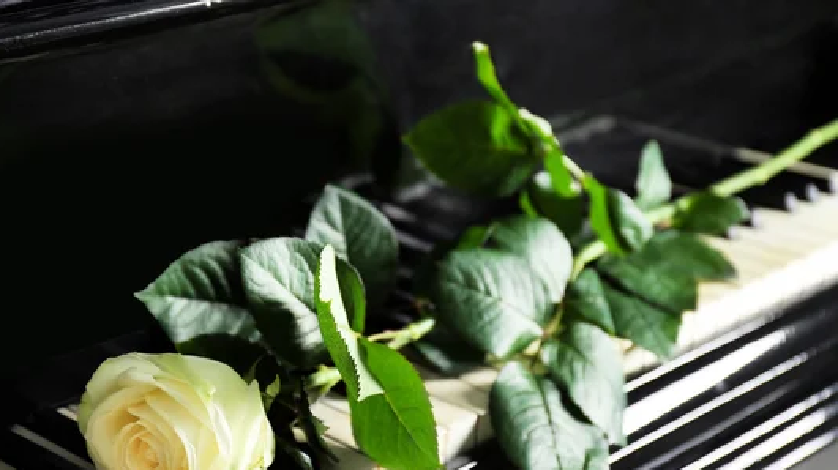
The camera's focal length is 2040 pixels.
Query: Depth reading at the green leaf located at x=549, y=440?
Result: 88 cm
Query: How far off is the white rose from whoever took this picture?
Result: 78 cm
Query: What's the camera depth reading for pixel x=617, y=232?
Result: 100 cm
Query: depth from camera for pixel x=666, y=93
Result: 122 cm
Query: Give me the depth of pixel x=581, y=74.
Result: 116 cm
